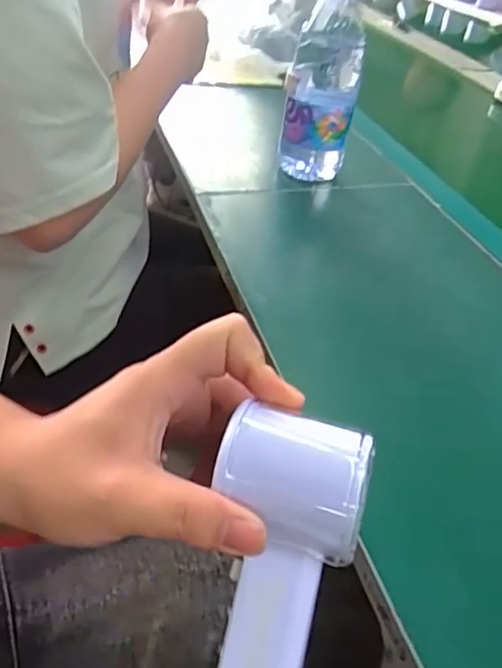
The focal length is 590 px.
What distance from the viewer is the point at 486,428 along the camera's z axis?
57.5 cm

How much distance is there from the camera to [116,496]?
23.1 cm

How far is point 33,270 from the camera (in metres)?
0.577

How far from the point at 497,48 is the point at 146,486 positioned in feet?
5.874

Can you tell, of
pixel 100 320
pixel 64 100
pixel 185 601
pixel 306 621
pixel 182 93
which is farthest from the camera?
pixel 182 93

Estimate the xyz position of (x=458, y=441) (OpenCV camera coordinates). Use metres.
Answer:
(0.198, 0.104, 0.586)

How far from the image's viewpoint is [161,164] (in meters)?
0.852

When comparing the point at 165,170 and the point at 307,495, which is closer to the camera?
the point at 307,495

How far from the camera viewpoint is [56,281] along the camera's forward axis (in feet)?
2.002

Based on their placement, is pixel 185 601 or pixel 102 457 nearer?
pixel 102 457

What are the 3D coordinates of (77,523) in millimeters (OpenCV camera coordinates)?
(-72, 77, 239)

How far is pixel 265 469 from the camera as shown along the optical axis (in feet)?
0.810

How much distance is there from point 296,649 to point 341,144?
505 millimetres

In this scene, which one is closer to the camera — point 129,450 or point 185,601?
point 129,450

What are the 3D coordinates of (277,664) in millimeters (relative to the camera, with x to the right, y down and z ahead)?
(10, 130, 236)

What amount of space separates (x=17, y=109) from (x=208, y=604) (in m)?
0.367

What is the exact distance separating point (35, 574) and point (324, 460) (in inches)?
9.33

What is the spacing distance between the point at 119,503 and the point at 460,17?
6.041 feet

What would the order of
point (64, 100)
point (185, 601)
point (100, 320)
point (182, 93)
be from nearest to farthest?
point (185, 601) → point (64, 100) → point (100, 320) → point (182, 93)

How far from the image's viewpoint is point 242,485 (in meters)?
0.247

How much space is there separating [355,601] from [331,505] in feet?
0.720

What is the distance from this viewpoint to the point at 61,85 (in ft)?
1.354

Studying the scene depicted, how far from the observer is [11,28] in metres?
0.384
